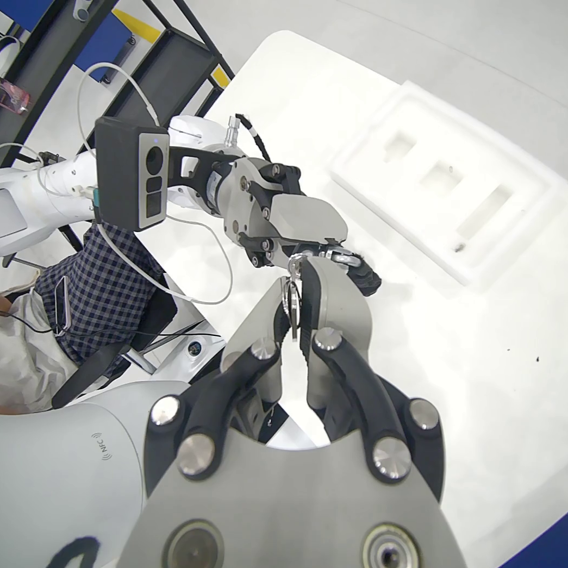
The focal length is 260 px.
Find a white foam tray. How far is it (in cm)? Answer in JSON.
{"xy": [486, 162], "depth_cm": 39.6}
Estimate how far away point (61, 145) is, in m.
1.77
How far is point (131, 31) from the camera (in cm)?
161.2
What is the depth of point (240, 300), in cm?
53.0
